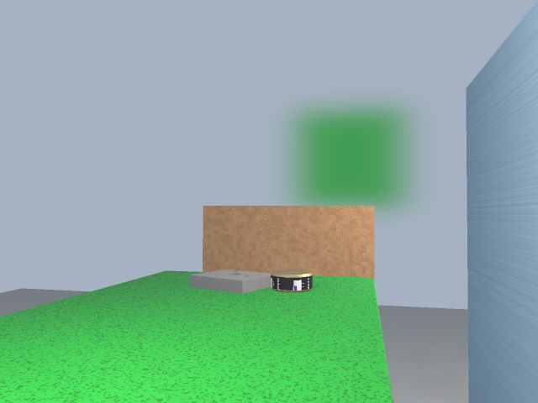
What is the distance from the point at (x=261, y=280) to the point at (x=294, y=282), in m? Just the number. 0.08
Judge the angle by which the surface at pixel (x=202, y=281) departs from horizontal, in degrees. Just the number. 90
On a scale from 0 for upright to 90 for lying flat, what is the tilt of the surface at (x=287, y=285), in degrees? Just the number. 0
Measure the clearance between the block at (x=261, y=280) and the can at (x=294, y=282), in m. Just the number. 0.01
